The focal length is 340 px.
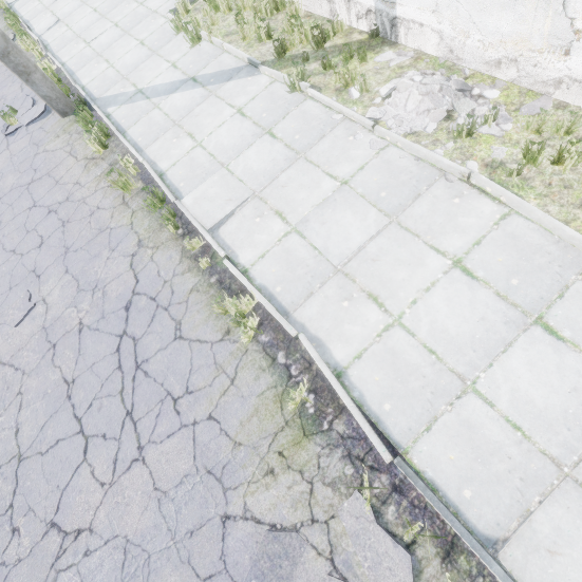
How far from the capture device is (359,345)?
4.01 m

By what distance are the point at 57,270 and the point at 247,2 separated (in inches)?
289

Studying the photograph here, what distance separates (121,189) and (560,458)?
7.20m

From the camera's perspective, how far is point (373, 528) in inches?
128

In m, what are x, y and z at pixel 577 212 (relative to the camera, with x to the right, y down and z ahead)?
(3.33, -0.91, 3.82)

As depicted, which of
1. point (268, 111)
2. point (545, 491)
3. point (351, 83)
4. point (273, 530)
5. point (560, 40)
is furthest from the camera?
point (268, 111)

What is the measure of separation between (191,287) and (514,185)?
4.61 m

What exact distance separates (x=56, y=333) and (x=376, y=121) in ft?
20.3

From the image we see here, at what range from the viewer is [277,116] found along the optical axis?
604 cm

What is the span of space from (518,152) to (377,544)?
485 centimetres

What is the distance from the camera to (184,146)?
6.52 meters

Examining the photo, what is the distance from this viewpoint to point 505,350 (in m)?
3.52

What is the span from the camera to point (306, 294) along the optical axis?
4475mm

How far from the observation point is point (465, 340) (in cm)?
368

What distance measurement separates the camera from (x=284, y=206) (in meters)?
5.17

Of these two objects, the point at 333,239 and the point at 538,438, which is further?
the point at 333,239

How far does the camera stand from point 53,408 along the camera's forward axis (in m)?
5.01

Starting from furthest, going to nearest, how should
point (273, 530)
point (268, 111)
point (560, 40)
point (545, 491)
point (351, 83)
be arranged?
point (268, 111)
point (351, 83)
point (560, 40)
point (273, 530)
point (545, 491)

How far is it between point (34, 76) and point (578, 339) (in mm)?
11022

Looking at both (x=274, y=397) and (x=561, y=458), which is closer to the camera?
(x=561, y=458)

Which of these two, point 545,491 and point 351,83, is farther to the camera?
point 351,83

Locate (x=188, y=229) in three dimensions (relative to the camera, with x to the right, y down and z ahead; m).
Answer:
(-1.69, -1.03, 5.60)

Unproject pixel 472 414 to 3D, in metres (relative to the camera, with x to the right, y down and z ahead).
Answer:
(1.82, 1.23, 3.40)
